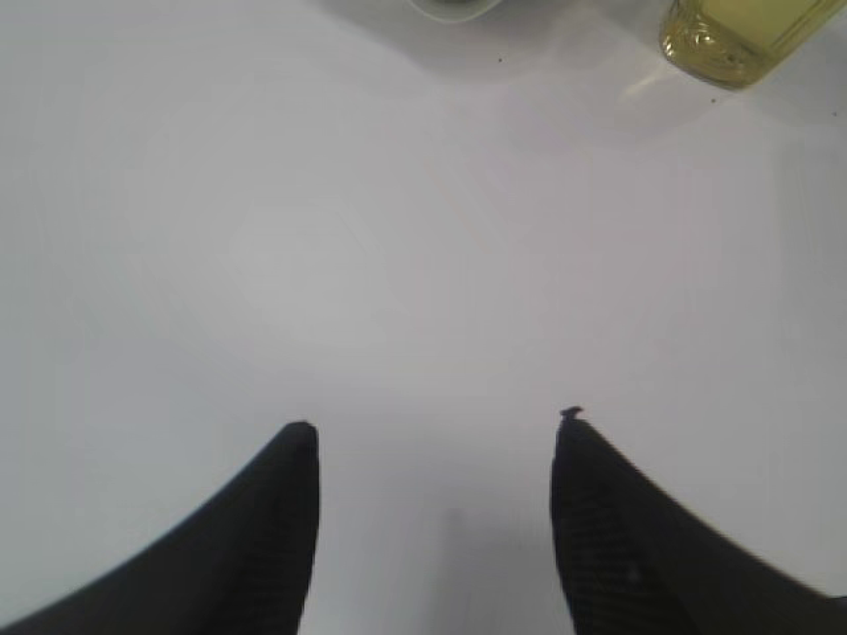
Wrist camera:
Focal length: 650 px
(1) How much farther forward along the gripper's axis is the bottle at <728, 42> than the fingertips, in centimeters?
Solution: 25.2 cm.
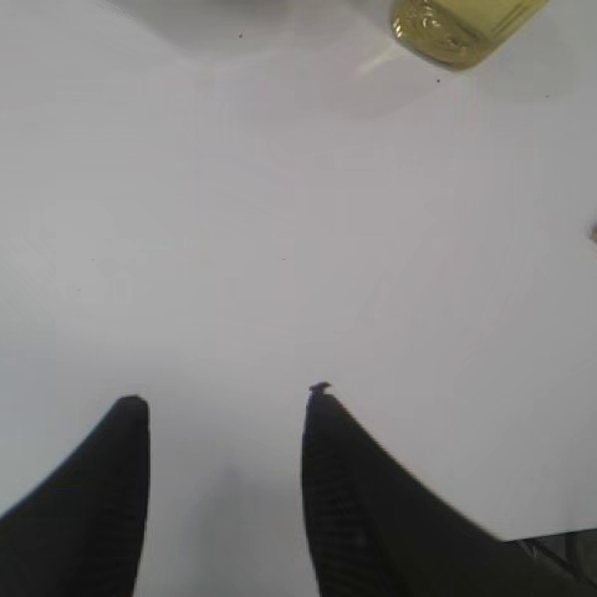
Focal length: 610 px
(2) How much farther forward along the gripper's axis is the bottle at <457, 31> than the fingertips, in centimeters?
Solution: 25.9 cm.
